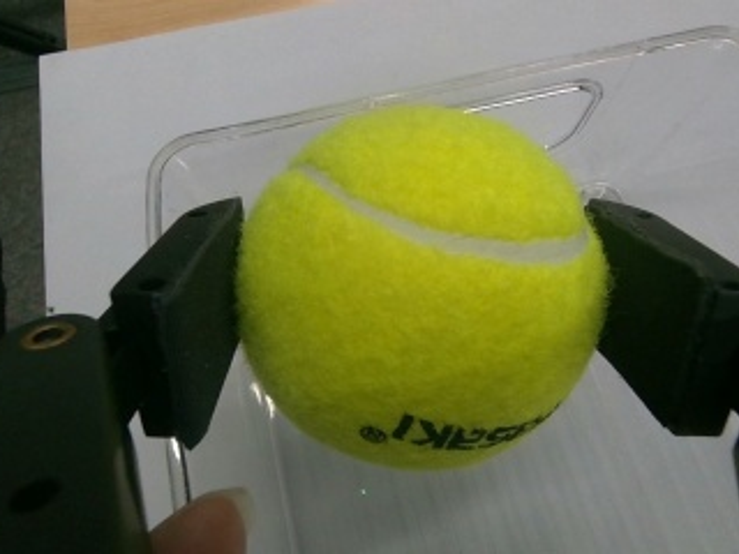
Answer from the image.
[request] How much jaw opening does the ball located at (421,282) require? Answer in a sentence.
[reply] To fit around the ball located at (421,282), the fingers should spread 6.9 cm.
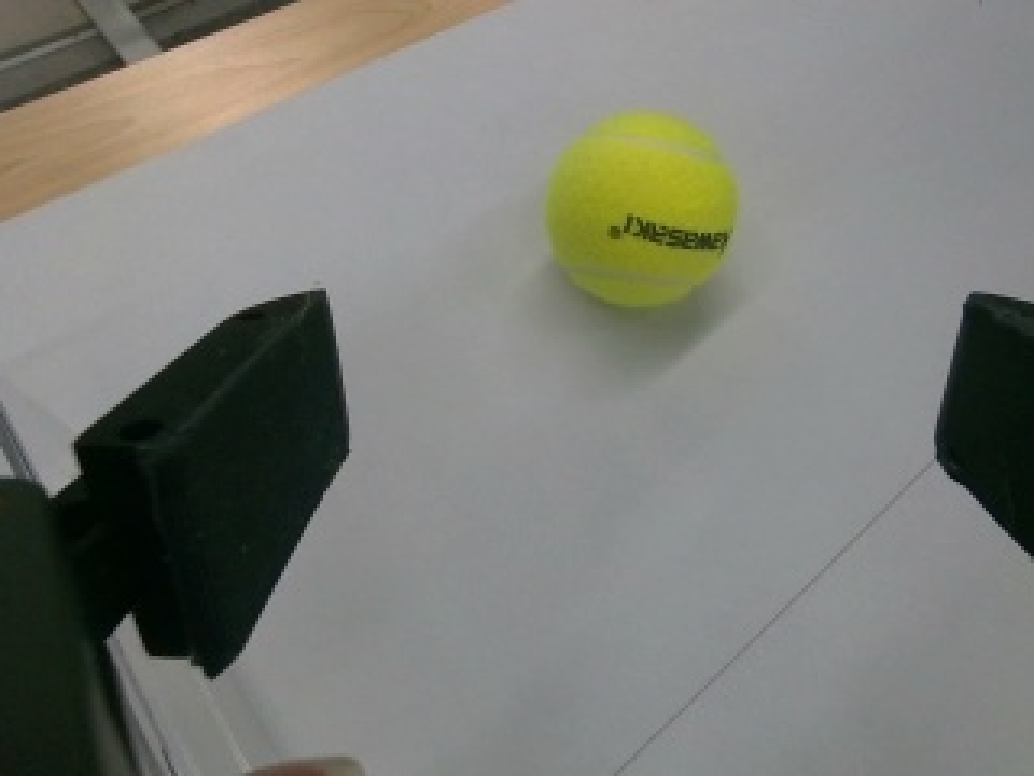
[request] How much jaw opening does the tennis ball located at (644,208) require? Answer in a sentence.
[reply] To fit around the tennis ball located at (644,208), the fingers should spread 6.3 cm.
